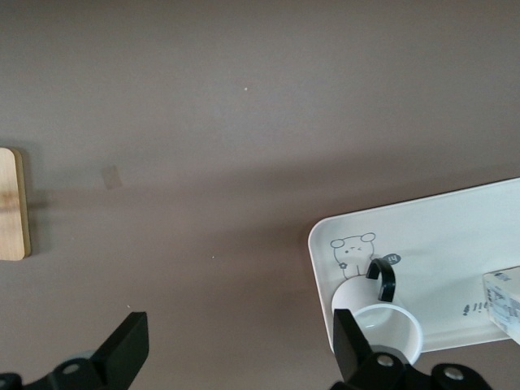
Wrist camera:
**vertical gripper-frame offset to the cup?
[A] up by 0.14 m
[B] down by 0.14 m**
[B]

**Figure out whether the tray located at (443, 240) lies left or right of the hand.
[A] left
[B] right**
[B]

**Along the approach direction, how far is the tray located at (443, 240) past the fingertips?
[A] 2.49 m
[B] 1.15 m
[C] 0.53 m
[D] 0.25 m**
[D]

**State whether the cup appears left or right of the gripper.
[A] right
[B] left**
[A]

